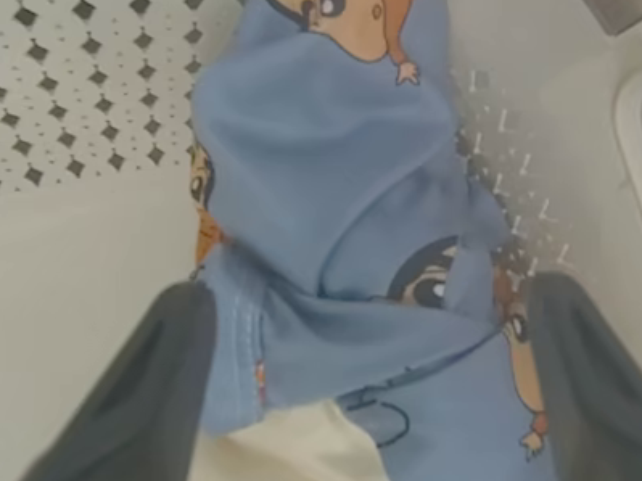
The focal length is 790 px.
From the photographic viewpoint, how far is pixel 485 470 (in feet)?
0.54

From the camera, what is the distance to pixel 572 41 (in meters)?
0.16

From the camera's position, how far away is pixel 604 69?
6.12 inches

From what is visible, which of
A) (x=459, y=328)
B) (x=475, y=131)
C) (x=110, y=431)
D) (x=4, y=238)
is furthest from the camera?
(x=4, y=238)

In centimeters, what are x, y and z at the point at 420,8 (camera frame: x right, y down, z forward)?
(2.1, -5.0, 16.7)

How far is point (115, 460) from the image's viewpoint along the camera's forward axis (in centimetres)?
8.3

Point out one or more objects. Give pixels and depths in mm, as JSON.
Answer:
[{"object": "clothes", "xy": [345, 197], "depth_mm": 164}]

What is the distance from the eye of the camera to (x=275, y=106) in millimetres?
164

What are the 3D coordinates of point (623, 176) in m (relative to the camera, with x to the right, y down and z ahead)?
(0.064, -0.013, 0.163)

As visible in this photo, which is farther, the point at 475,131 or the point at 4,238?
the point at 4,238

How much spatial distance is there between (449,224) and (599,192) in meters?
0.04

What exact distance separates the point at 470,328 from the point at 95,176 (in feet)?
0.44

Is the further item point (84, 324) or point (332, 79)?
point (84, 324)

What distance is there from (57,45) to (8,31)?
12mm

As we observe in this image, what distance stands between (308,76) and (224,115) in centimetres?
2.0

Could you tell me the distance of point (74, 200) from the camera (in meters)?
0.25

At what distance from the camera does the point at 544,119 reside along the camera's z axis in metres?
0.17

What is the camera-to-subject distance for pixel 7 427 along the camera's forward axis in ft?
0.82
